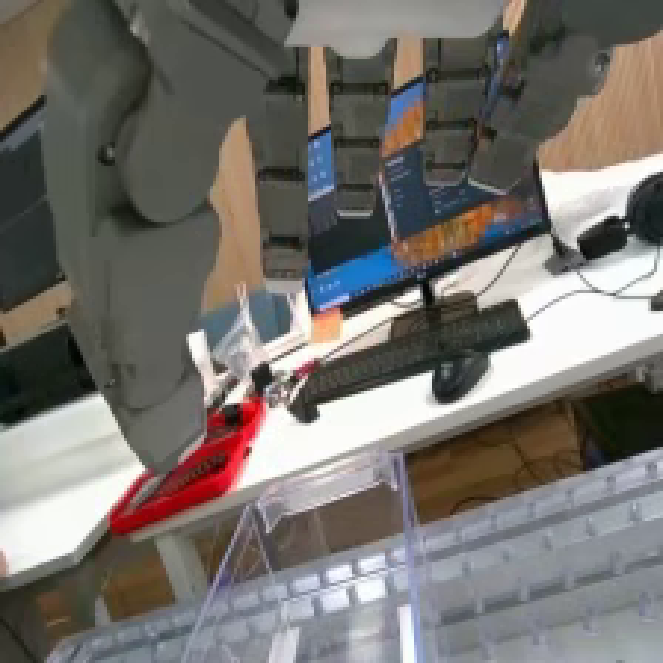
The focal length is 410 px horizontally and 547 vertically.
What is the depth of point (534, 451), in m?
1.77
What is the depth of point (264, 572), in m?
0.26
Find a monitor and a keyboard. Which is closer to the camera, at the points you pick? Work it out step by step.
Monitor: pixel (418, 232), depth ≈ 90.9 cm
Keyboard: pixel (501, 327), depth ≈ 70.9 cm
Compare the depths: 70.9 < 90.9
Closer: keyboard
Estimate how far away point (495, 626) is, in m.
0.22
